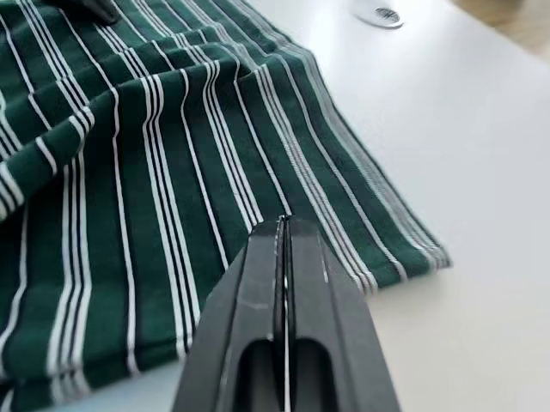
1. depth from camera for point (67, 104)
0.160 m
2. depth from camera for point (247, 131)
0.175 m
3. depth from camera for point (88, 25)
0.212 m
